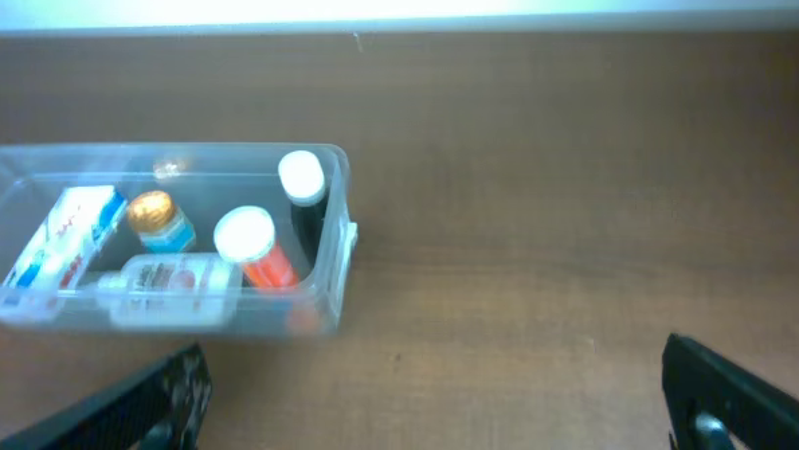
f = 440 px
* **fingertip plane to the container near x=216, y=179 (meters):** 0.29
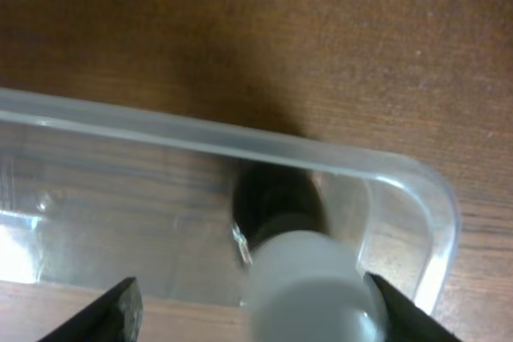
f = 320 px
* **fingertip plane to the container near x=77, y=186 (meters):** 0.09
